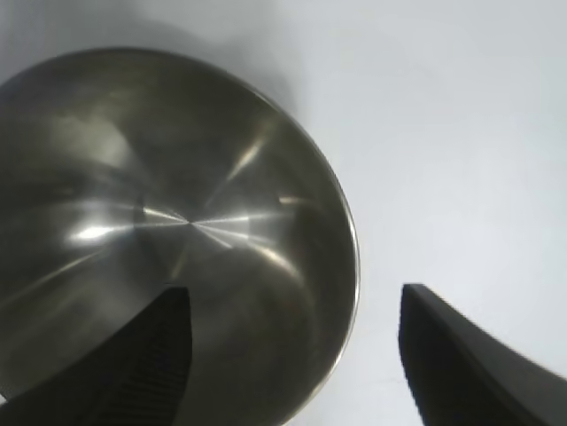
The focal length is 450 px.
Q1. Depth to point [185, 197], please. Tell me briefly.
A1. Close to 0.266 m.

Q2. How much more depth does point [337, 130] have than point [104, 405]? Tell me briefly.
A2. The gap is 0.217 m.

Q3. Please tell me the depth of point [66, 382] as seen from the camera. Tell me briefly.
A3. Maybe 0.076 m.

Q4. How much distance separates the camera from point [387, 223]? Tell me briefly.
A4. Estimated at 0.294 m.

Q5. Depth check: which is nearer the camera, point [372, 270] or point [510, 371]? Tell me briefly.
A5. Point [510, 371] is the nearer one.

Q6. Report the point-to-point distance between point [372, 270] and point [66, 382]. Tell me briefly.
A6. About 0.242 m.

